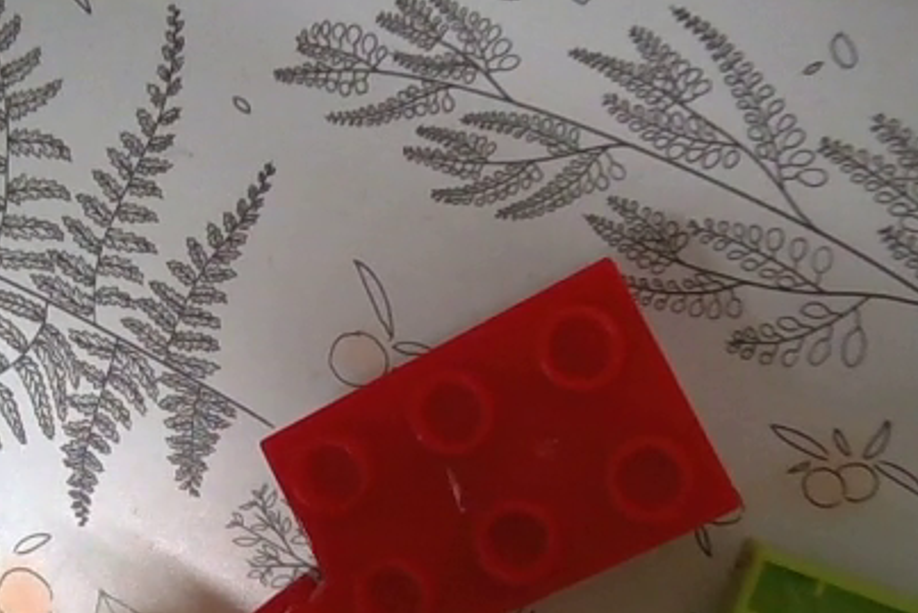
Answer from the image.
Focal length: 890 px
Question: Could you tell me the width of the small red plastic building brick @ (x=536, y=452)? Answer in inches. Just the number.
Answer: 1.2

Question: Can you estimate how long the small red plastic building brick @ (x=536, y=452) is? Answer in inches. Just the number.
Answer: 1.8

